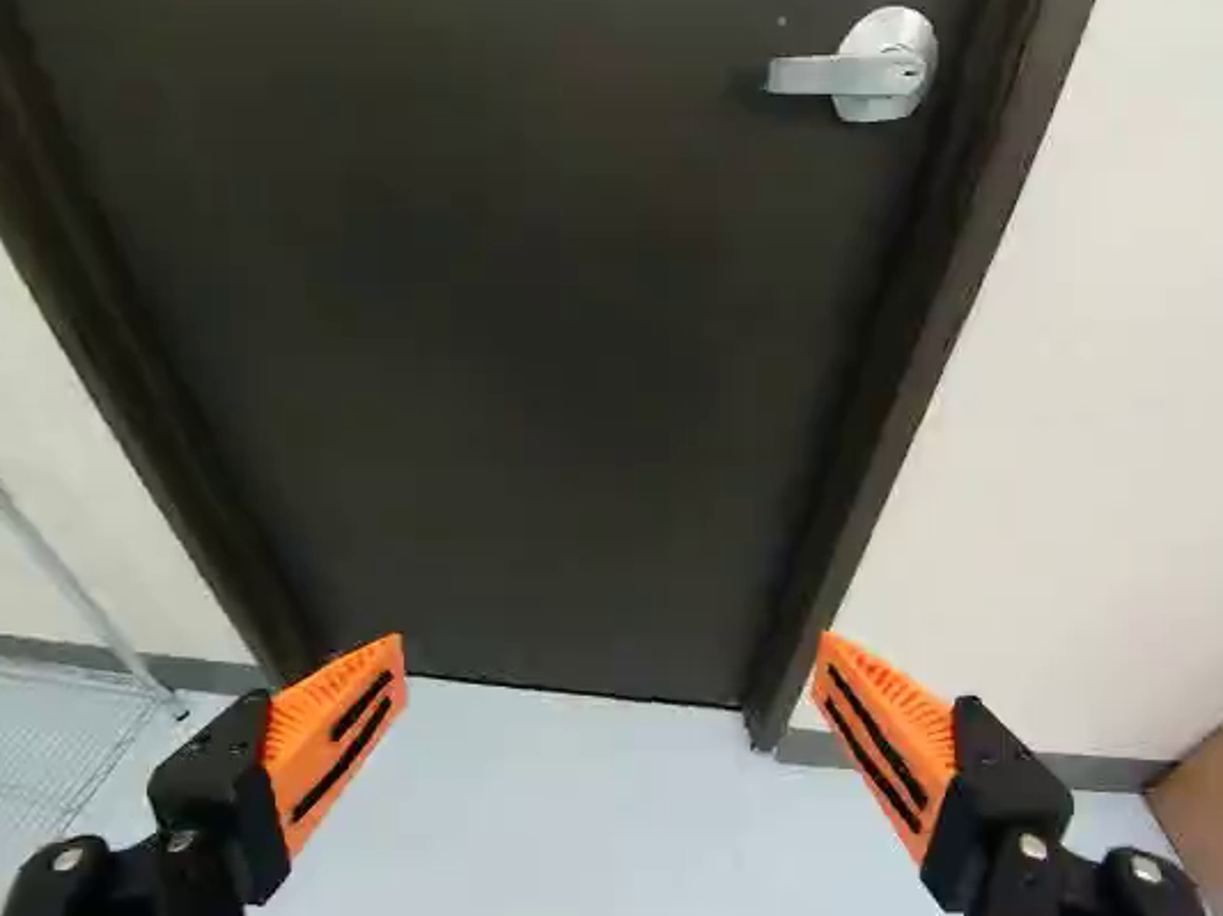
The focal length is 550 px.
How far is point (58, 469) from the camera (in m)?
0.79
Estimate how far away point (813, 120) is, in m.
0.50
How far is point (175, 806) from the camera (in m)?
0.10
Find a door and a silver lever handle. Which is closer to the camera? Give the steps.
Door: at (487, 343), depth ≈ 67.2 cm
Silver lever handle: at (857, 70), depth ≈ 45.7 cm
Depths: 45.7 < 67.2
Closer: silver lever handle
